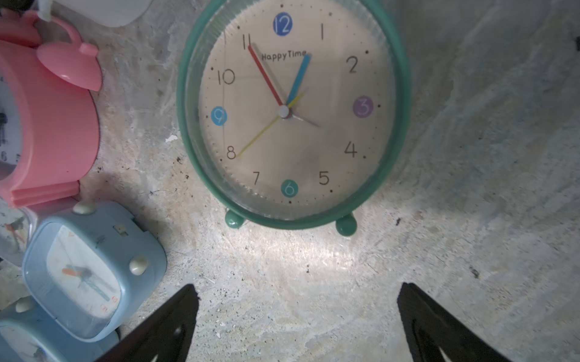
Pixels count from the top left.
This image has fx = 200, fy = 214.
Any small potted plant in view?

No

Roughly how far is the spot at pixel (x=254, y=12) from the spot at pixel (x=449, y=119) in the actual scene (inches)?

5 in

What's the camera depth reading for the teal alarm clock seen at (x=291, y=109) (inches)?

5 in

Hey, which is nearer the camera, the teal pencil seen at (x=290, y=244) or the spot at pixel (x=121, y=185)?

No teal pencil visible

